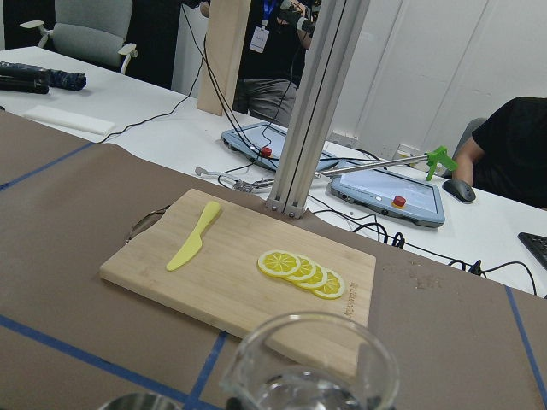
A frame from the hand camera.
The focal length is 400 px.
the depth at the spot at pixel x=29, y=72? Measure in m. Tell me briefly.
The estimated depth of the spot at pixel x=29, y=72 from the camera is 1.13 m.
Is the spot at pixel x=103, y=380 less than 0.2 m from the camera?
no
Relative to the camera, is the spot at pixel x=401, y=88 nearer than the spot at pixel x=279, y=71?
no
